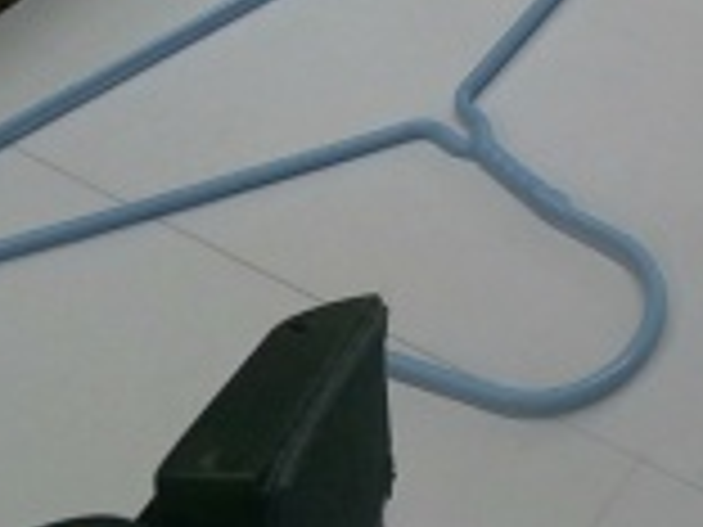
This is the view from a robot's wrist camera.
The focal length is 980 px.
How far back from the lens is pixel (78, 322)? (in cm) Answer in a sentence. The camera sees pixel (78, 322) at a depth of 25.9 cm.
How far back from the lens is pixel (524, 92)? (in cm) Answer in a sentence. The camera sees pixel (524, 92) at a depth of 25.9 cm.
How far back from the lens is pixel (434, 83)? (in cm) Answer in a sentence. The camera sees pixel (434, 83) at a depth of 27.5 cm.
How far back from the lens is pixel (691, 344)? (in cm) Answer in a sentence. The camera sees pixel (691, 344) at a depth of 18.9 cm.
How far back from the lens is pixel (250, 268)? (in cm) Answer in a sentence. The camera sees pixel (250, 268) at a depth of 25.1 cm.
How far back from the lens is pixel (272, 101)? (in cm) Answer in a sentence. The camera sees pixel (272, 101) at a depth of 29.5 cm.
